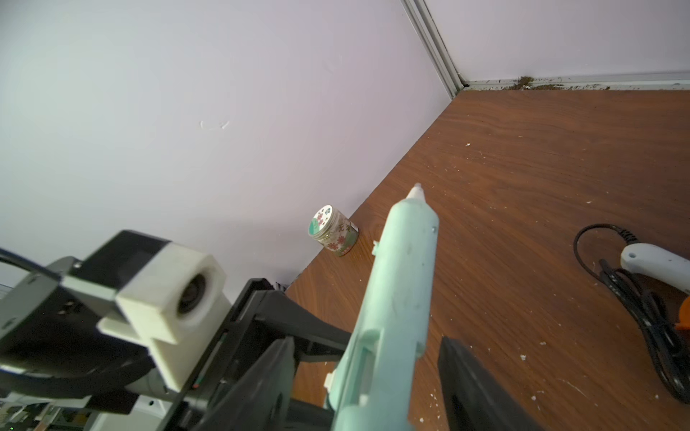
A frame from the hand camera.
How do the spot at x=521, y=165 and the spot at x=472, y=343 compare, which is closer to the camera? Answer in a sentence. Of the spot at x=521, y=165 and the spot at x=472, y=343, the one in front from the camera's view is the spot at x=472, y=343.
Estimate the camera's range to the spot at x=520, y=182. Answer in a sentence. The distance between the lens and the spot at x=520, y=182 is 37.0 cm.
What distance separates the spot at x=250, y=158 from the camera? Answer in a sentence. From the lens, the spot at x=250, y=158 is about 56.1 cm away.
